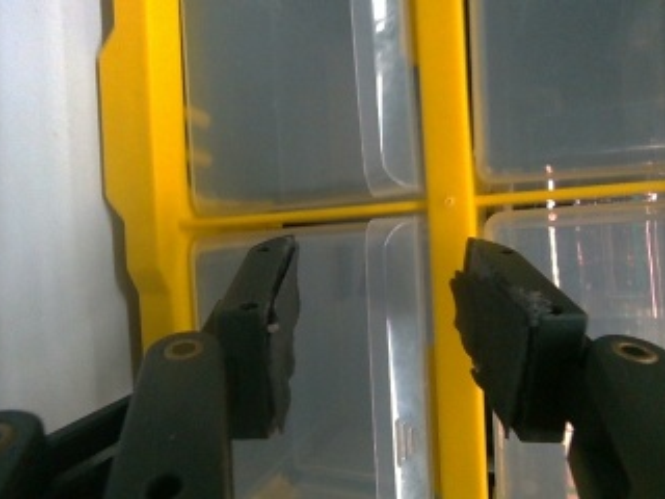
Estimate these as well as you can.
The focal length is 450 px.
Not the pixel distance, the real one: how far is point x=497, y=121 from point x=474, y=152? Tell me briefly. From point x=497, y=121 to point x=474, y=152 it is 1.0 cm.
Which has the lower depth value, point x=537, y=450 or point x=117, y=63? Use a full sentence. When point x=537, y=450 and point x=117, y=63 are compared by distance to the camera, the closer is point x=537, y=450.
For this image, determine the depth of point x=497, y=121. Use a full sentence. Seen from the camera, point x=497, y=121 lies at a depth of 11.7 cm.
what depth is point x=57, y=344 at
Use a full sentence. Relative to the camera, point x=57, y=344 sits at a depth of 13.5 cm.
Is the separation between point x=1, y=360 and the camera under 24 cm? (Y/N) Y
Give me the range from the camera to point x=474, y=152. Tell me briefly. The distance between the lens and point x=474, y=152 is 11.8 cm.
So how far away from us is point x=375, y=136 in this picture? Tell me briefly. The photo places point x=375, y=136 at a depth of 12.0 cm.
